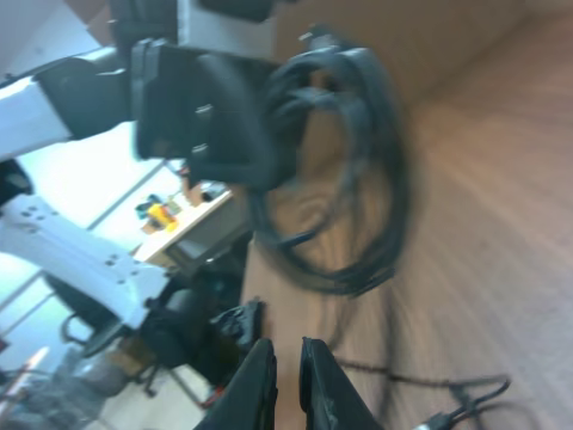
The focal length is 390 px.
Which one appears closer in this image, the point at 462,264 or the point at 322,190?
the point at 462,264

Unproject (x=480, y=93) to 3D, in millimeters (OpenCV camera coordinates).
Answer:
(348, -217, 685)

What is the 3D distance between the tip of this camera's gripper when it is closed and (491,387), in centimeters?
27.1

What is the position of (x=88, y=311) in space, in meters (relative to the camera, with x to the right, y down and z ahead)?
(-1.220, 0.594, 2.397)

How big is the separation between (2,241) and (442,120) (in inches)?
27.32

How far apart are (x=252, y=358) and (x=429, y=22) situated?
91.8 cm

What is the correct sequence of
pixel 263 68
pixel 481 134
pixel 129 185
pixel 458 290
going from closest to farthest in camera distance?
pixel 263 68 < pixel 458 290 < pixel 481 134 < pixel 129 185

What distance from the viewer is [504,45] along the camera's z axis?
0.773 m

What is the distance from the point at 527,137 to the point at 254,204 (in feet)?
1.542

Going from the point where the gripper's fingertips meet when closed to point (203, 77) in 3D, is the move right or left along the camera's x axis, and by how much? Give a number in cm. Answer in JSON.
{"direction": "left", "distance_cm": 4.1}

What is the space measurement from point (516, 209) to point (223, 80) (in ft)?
1.220

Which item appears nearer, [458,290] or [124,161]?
[458,290]

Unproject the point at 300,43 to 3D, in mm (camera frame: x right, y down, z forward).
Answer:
(30, -375, 844)

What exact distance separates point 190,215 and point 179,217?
0.110m

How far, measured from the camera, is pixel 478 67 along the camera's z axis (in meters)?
0.778

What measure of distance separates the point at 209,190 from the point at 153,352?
1721 millimetres

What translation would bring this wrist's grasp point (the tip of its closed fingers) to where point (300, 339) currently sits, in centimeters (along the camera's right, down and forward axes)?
(1.7, 12.8, 41.0)

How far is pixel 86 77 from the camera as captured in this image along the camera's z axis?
281 mm

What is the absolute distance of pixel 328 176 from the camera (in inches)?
34.99

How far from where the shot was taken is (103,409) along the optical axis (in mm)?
2576

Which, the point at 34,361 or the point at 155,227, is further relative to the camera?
the point at 155,227

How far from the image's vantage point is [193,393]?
1.548ft

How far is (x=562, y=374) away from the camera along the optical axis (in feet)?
0.877

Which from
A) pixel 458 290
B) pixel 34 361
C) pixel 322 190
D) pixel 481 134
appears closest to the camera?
pixel 458 290

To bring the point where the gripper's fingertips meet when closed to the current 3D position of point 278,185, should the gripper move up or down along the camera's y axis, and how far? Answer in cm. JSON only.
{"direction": "up", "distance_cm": 4.7}

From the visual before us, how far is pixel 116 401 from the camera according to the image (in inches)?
98.79

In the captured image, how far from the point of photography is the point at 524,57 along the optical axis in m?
0.671
